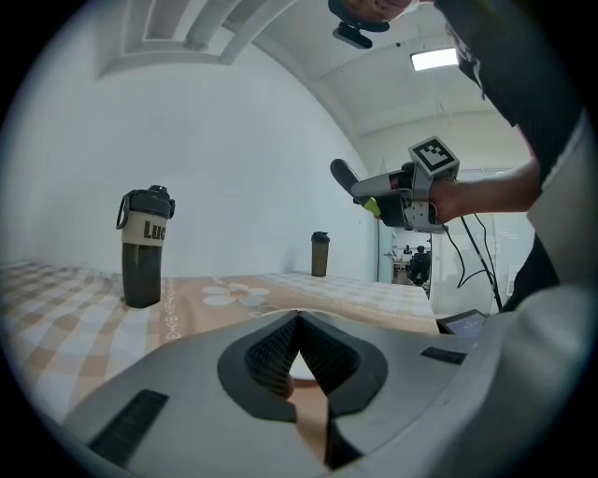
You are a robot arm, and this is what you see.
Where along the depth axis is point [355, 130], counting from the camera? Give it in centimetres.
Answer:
224.8 centimetres
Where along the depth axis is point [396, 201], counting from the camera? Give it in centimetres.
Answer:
21.8 centimetres
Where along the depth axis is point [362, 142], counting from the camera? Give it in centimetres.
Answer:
247.1 centimetres
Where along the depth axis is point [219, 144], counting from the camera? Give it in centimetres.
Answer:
46.6 centimetres
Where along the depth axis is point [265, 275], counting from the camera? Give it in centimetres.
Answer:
57.6 centimetres
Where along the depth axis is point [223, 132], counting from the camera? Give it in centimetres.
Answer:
47.4 centimetres
